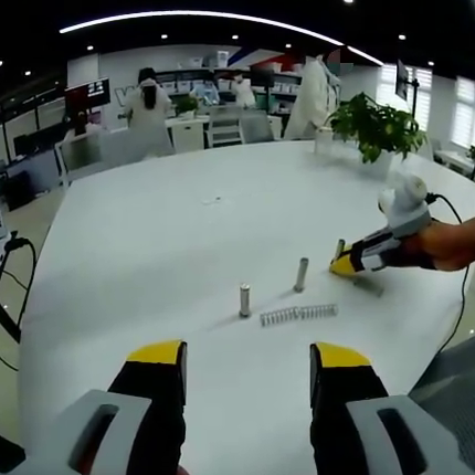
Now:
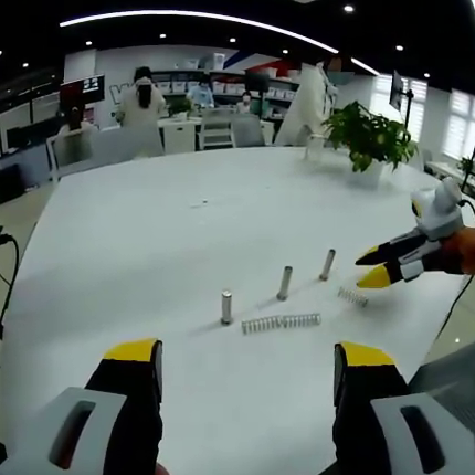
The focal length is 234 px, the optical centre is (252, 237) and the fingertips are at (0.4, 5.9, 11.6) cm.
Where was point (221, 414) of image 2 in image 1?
[241, 408]
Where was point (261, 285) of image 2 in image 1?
[277, 278]
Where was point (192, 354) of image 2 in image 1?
[212, 348]
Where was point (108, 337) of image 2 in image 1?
[127, 335]
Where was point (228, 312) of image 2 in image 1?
[246, 305]
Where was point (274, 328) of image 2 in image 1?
[291, 320]
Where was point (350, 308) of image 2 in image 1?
[367, 298]
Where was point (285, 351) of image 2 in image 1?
[303, 341]
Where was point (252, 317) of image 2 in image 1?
[270, 309]
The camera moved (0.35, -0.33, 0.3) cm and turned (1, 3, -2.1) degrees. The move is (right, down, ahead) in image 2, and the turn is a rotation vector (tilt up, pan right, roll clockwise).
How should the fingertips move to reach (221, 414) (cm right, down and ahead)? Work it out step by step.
In image 1: (241, 408)
Lens distortion: too large to triangulate
Estimated depth ≈ 19.0 cm
Right of the camera ≈ -3.2 cm
Down from the camera ≈ 18.3 cm
From the fingertips = (right, down, depth) − fingertips = (-3.2, 18.3, 19.0) − (0.4, 5.9, 11.6) = (-3.6, 12.4, 7.4) cm
Is that point where the fingertips would close? no
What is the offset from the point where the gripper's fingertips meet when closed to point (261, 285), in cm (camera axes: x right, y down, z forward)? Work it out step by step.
In image 1: (277, 278)
Lens distortion: small
Without the rotation = (277, 278) rotated by (-1, -3, 2.1) degrees = (263, 283)
Shift in x = 263 − 261 = 2 px, too small to triangulate
Estimated depth ≈ 36.3 cm
Right of the camera = (x − centre x) × depth / focal length = (261 − 252) × 36.3 / 234 = 1.4 cm
Down from the camera = (y − centre y) × depth / focal length = (285 − 237) × 36.3 / 234 = 7.4 cm
From the fingertips = (right, down, depth) − fingertips = (1.4, 7.4, 36.3) − (0.4, 5.9, 11.6) = (1.0, 1.5, 24.7) cm
Is that point where the fingertips would close? no
